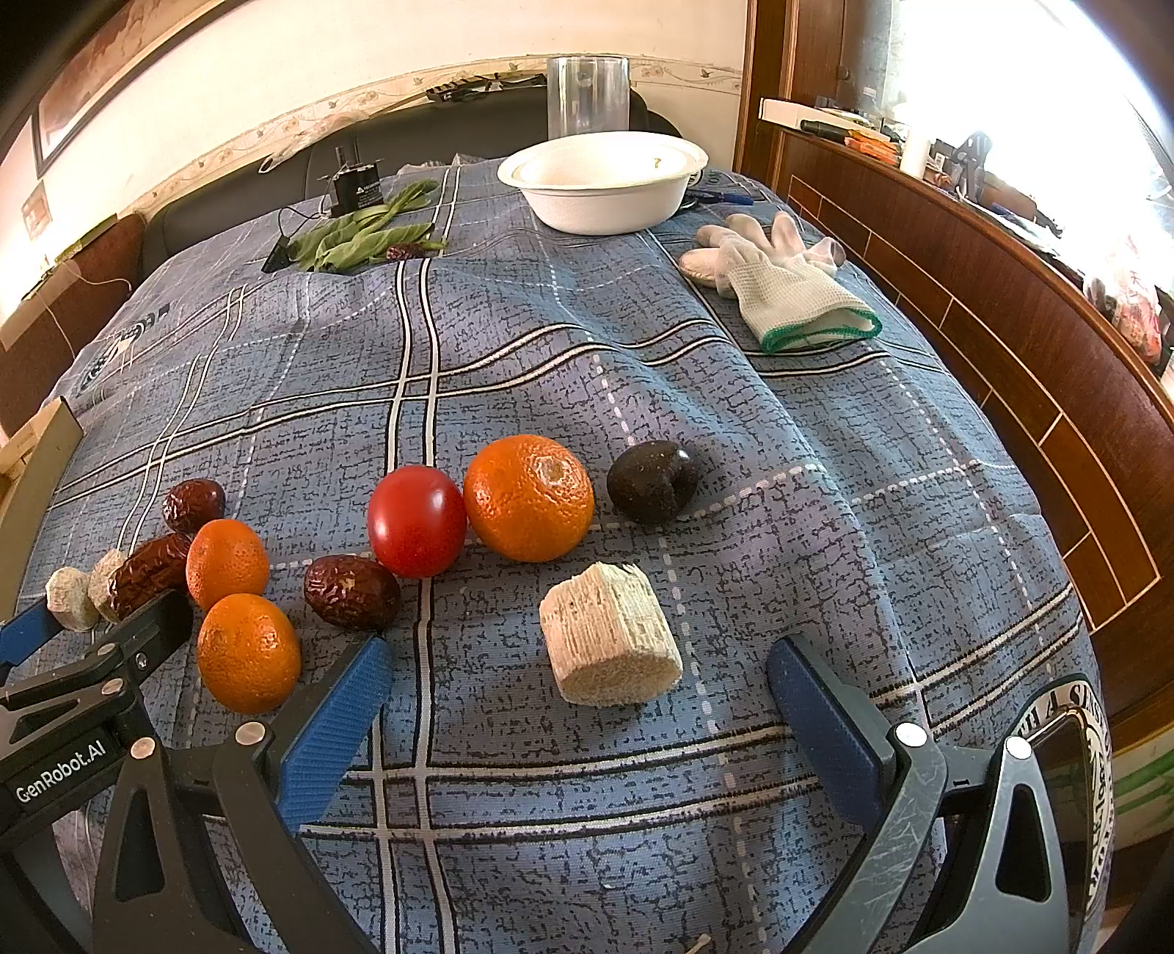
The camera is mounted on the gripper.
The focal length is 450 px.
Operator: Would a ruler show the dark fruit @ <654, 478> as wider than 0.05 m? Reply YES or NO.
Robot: NO
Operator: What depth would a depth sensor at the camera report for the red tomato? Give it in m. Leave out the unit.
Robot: 0.108
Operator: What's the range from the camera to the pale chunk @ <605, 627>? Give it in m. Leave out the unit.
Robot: 0.088
